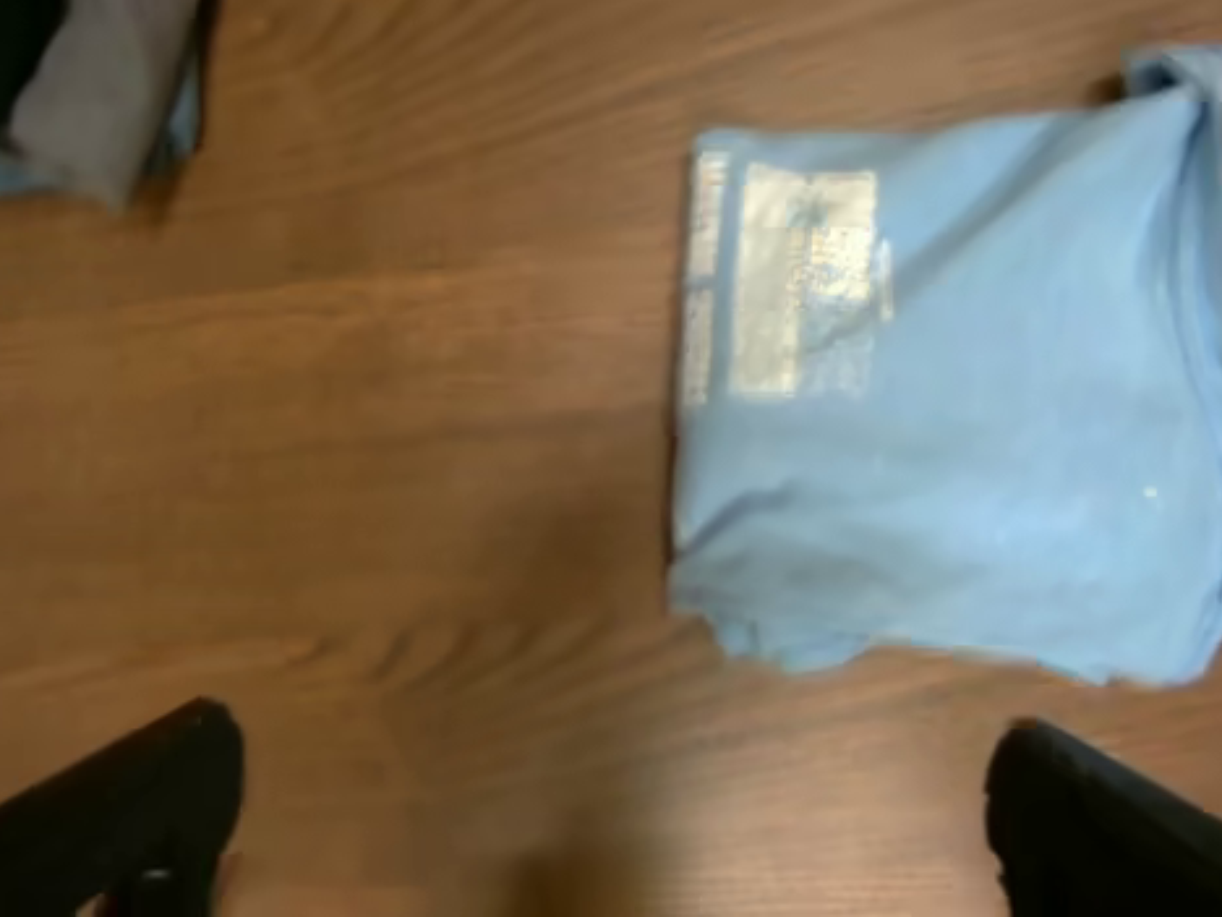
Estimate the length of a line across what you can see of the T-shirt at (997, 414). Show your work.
Actual size ~ 20.7 cm
Opposite edges: (989, 656), (1009, 116)
Apparent size = sqrt((1009 - 989)**2 + (656 - 116)**2) = 540 px
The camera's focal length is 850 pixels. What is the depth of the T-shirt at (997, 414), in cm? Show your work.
Depth = focal length * actual size / apparent size = 850 * 20.7 / 540 = 32.6 cm
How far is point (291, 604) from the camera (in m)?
0.39
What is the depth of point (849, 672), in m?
0.36
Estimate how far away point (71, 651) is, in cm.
40.4
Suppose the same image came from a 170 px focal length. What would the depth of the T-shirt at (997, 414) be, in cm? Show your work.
Depth = focal length * actual size / apparent size = 170 * 20.7 / 540 = 6.5 cm
